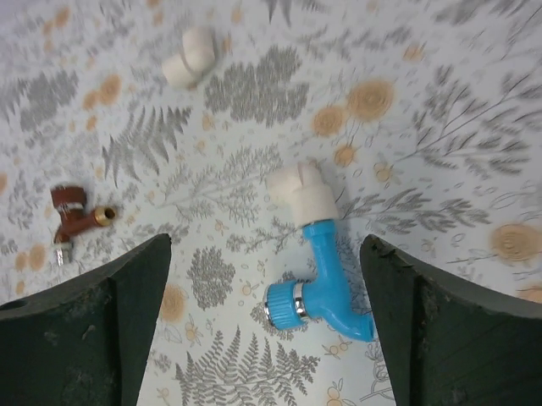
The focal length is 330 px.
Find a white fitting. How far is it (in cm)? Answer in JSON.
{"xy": [298, 186], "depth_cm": 27.5}
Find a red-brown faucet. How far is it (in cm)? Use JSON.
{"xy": [69, 198], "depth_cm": 42.3}
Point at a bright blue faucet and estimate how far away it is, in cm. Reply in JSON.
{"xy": [292, 302], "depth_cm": 26.0}
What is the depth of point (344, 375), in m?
0.267
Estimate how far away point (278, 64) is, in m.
0.346
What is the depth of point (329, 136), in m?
0.307
